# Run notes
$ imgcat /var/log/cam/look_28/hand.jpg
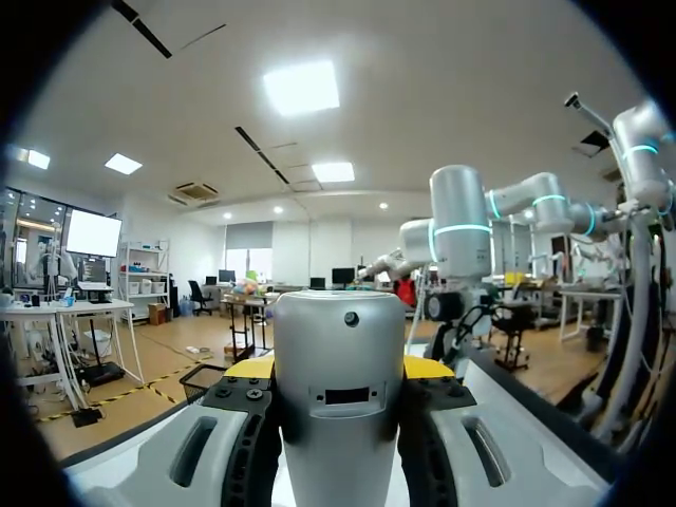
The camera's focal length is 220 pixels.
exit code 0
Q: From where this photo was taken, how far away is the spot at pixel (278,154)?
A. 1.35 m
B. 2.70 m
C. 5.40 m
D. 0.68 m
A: B. 2.70 m
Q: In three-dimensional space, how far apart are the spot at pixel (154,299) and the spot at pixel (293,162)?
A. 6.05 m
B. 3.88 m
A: B. 3.88 m
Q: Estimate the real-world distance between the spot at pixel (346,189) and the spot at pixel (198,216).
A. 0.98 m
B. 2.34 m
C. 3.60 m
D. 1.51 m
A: C. 3.60 m
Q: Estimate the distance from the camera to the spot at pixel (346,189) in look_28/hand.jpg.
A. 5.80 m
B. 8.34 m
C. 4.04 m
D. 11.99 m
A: C. 4.04 m
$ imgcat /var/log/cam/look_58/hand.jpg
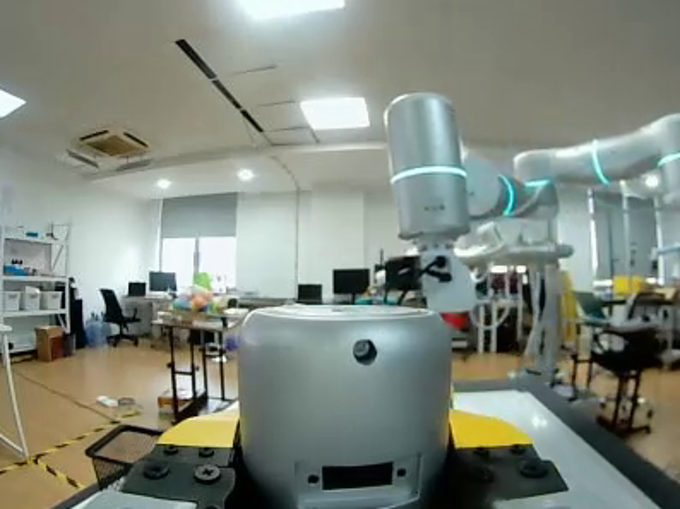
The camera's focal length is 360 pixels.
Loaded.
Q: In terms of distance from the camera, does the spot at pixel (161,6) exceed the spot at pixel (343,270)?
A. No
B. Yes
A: A. No
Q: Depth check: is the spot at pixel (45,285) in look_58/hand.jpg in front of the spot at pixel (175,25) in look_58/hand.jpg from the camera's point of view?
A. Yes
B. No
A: B. No
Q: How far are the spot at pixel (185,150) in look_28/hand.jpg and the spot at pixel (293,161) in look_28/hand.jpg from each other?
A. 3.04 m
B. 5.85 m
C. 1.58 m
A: C. 1.58 m
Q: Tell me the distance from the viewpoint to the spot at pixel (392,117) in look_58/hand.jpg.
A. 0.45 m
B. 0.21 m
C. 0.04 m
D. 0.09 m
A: A. 0.45 m
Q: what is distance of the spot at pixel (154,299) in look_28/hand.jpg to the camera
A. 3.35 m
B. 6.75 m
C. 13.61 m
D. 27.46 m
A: A. 3.35 m
